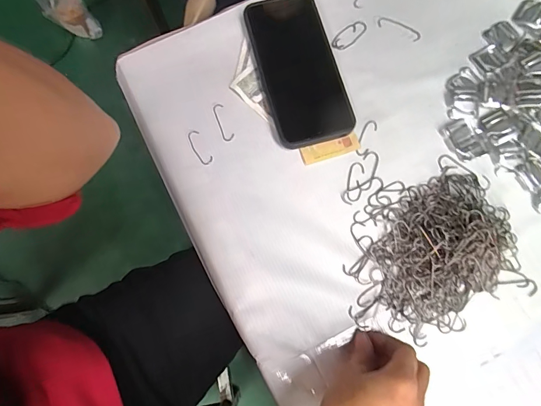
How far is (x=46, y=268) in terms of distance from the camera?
1.153 meters

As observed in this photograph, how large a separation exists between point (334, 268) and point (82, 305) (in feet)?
0.939

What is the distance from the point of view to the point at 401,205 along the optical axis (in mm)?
372

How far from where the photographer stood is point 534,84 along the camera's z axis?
1.289ft

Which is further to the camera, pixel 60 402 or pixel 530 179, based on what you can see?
pixel 530 179

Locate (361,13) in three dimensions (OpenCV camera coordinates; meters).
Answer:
(0.105, -0.218, 0.423)

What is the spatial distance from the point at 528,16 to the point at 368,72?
0.198 m

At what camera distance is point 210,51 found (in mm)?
407

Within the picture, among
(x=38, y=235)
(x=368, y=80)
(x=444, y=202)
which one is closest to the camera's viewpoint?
(x=444, y=202)

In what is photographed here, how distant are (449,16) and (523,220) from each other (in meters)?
0.244

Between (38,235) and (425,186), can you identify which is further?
(38,235)

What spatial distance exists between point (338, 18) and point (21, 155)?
0.376m

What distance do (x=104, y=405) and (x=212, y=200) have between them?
0.662ft

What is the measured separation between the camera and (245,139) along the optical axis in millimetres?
387

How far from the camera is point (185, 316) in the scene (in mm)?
413

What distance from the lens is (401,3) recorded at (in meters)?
0.426

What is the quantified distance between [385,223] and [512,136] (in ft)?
0.535

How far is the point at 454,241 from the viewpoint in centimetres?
34.0

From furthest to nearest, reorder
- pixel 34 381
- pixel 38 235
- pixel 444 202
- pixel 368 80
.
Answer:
pixel 38 235 → pixel 368 80 → pixel 444 202 → pixel 34 381

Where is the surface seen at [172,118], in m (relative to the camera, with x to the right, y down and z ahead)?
(-0.104, -0.090, 0.393)

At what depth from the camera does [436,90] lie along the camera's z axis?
1.315 ft

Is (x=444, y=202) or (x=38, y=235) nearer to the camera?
(x=444, y=202)

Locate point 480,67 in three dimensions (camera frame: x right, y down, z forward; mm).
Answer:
(232, -149, 406)
